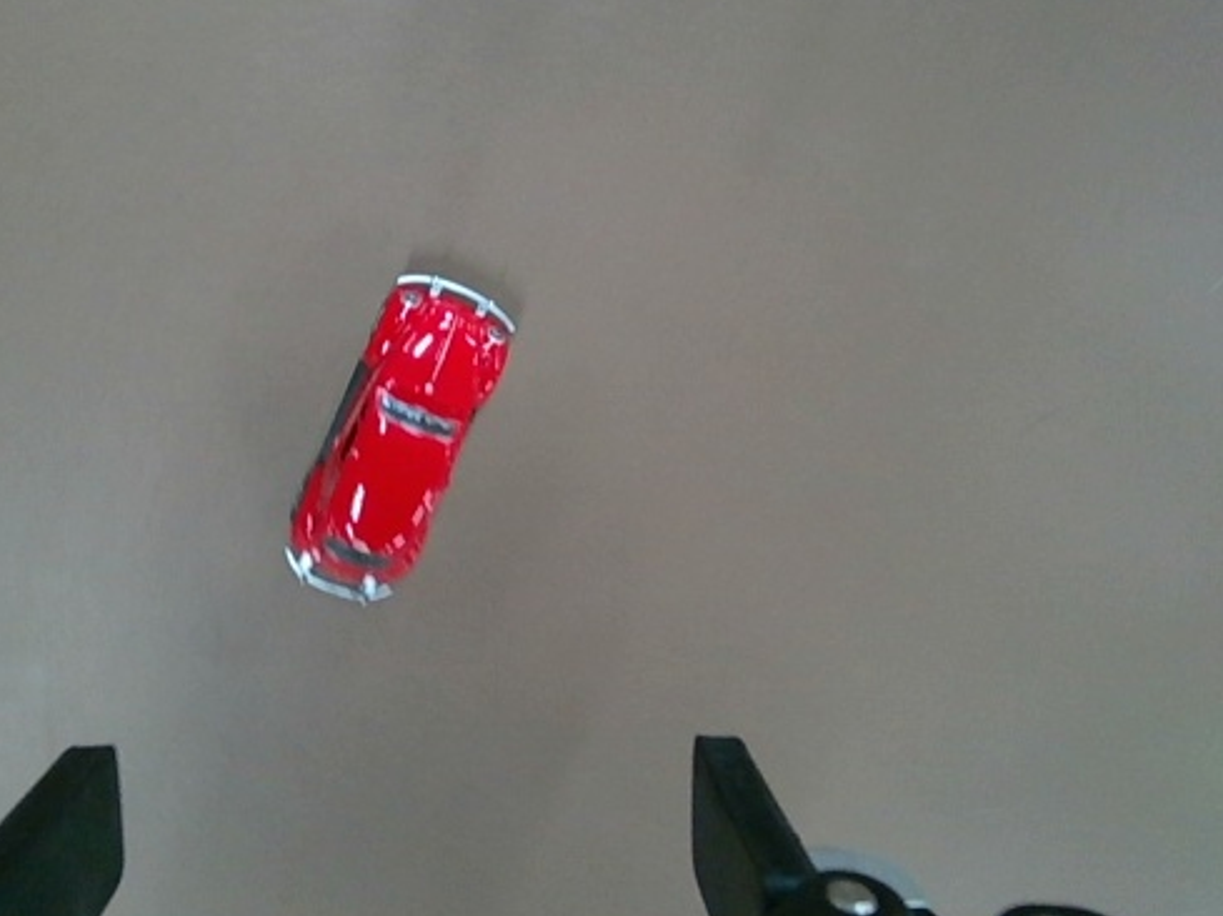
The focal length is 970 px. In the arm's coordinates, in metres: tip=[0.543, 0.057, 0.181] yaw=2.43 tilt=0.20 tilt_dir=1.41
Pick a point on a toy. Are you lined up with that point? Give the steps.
Toy: pixel (401, 439)
Going straight down, the gripper lands at: (387, 457)
Gap right in the picture ≈ 0.005 m
Gap up in the picture ≈ 0.006 m
Picture right, in the arm's axes = (cos(yaw), sin(yaw)) = (cos(2.43), sin(2.43)) = (-0.757, 0.653)
Picture up, in the arm's axes = (-sin(yaw), cos(yaw)) = (-0.653, -0.757)
Move = gap right × picture right + gap up × picture up = 0.005 × (-0.757, 0.653) + 0.006 × (-0.653, -0.757) = (-0.008, -0.001) m
New position = tip + move = (0.543, 0.057) + (-0.008, -0.001) = (0.535, 0.056) m
Distance to move = √((-0.008)² + (-0.001)²) = 0.008 m
Lined up (within 0.02 m)? 0.008 < 0.02, so yes
